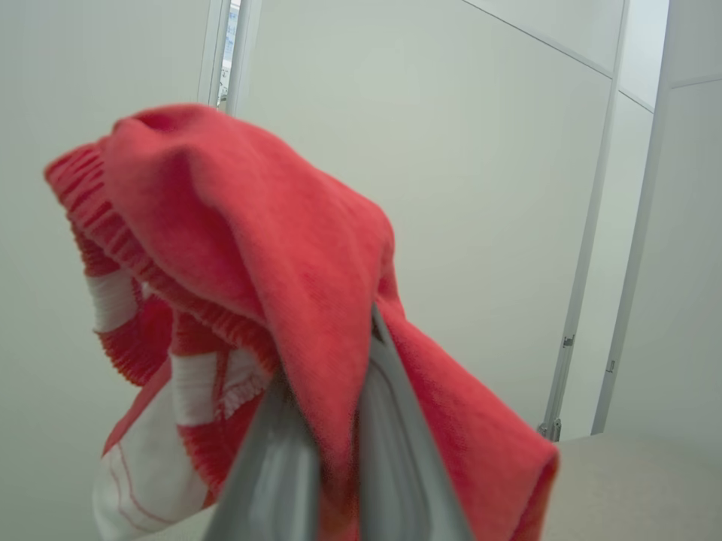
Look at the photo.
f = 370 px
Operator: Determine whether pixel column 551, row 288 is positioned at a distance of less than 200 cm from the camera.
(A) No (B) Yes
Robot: (B)
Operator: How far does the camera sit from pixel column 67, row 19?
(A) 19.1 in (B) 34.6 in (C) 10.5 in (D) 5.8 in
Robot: (A)
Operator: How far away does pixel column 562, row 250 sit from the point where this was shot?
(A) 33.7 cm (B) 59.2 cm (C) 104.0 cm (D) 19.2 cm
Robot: (C)
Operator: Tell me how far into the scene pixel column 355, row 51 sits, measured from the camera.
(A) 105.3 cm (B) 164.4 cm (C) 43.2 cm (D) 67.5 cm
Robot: (D)
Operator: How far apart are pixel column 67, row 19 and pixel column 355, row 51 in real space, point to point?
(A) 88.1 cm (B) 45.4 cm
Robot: (B)
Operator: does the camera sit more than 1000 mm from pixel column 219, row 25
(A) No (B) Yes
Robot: (A)
